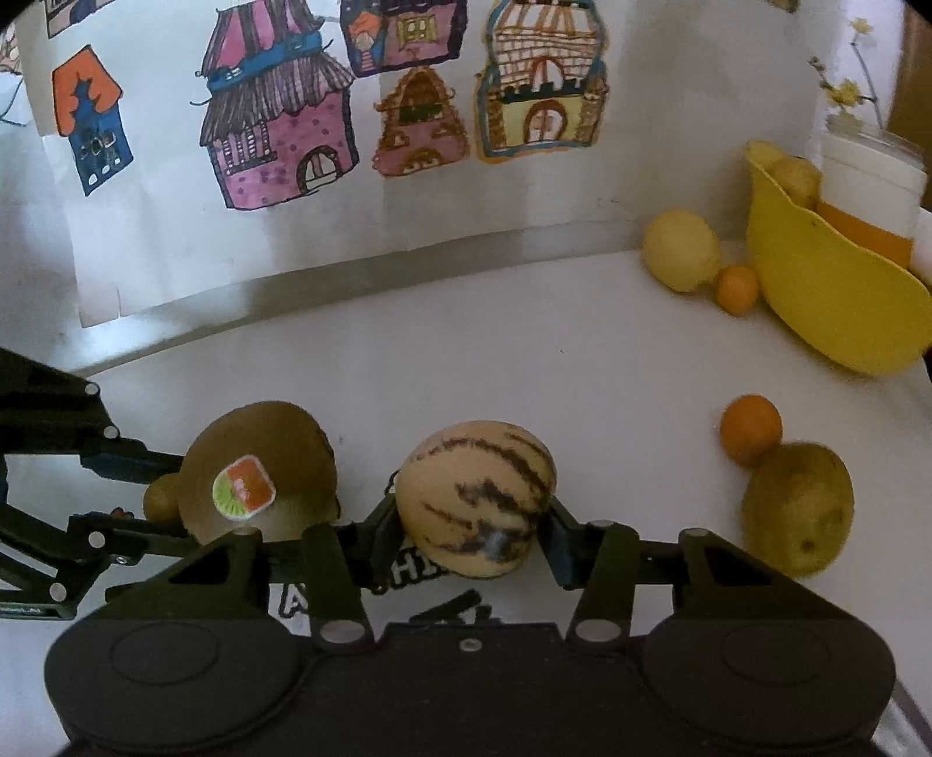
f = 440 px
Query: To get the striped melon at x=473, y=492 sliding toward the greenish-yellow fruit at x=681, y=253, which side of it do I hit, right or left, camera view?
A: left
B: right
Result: A
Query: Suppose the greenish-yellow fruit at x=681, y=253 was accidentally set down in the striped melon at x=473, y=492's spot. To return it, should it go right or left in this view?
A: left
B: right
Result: B
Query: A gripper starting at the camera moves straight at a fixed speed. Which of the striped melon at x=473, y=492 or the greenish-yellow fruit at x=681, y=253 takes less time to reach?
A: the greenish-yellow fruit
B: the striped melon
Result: B
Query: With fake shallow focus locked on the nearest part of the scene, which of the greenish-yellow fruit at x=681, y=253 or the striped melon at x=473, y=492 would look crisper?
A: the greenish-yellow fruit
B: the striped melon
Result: B
